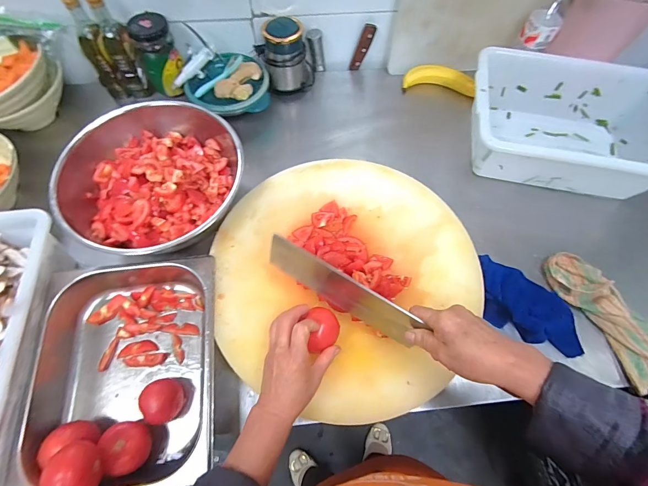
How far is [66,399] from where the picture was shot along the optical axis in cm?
52.1

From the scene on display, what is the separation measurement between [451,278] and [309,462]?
886 millimetres

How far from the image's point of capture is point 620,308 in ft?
1.814

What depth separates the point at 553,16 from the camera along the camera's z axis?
701 millimetres

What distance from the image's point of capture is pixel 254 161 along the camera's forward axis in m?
0.724

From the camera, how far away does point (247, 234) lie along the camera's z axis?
584 millimetres

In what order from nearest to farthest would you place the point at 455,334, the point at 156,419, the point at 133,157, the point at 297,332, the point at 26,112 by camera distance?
the point at 455,334, the point at 297,332, the point at 156,419, the point at 133,157, the point at 26,112

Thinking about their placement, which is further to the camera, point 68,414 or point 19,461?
point 68,414

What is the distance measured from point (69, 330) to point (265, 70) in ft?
2.137

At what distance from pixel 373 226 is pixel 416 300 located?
149mm

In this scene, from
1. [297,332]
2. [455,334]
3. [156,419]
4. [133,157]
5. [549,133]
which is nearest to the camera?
[455,334]

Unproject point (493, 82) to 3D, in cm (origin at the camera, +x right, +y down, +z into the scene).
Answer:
(38.5, -36.5, 75.7)

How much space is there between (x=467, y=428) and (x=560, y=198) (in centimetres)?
86.1

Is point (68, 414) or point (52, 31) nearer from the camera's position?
point (68, 414)

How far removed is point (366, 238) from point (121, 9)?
67.4cm

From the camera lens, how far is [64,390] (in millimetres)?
522

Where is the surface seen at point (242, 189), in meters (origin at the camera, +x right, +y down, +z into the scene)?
(-0.164, -0.109, 0.672)

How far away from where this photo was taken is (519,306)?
0.545 m

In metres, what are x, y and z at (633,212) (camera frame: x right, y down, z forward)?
(0.620, -0.060, 0.666)

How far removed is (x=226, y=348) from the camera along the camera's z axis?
502mm

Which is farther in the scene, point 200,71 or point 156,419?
point 200,71

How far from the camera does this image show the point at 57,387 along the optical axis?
1.688 ft

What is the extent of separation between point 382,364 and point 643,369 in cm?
42.9
